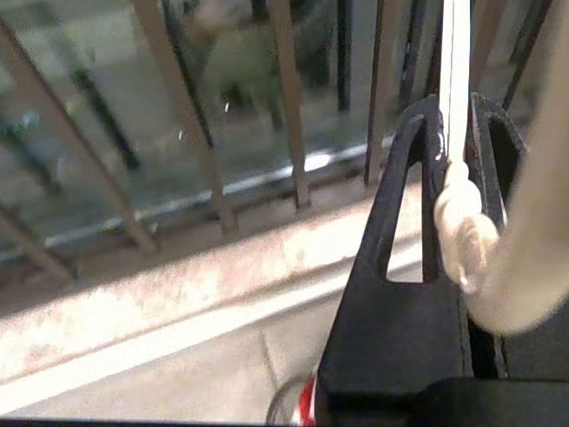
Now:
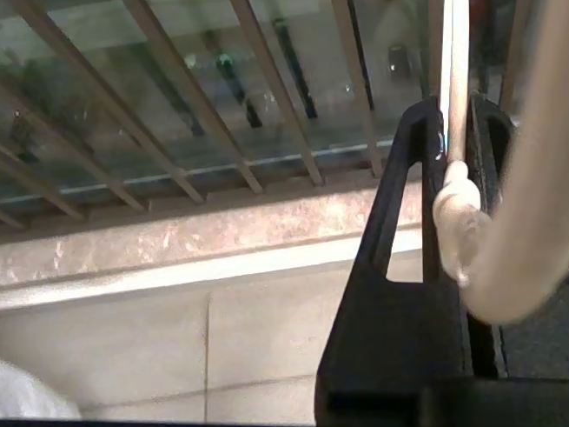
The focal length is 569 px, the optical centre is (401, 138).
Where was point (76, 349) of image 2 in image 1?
out of view
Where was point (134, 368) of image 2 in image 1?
out of view
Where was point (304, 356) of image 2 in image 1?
out of view
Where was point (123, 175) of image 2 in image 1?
out of view
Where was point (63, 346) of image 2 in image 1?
out of view
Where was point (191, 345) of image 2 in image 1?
out of view
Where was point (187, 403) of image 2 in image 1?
out of view
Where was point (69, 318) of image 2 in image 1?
out of view
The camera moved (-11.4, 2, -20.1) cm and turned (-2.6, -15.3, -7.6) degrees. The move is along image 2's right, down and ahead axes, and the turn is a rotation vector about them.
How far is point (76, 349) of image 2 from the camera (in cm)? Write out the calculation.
Same point in image 1: out of view, so can't triangulate
Depth ≈ 138.7 cm
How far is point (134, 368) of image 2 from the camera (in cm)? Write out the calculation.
Same point in image 1: out of view, so can't triangulate
Depth ≈ 135.7 cm
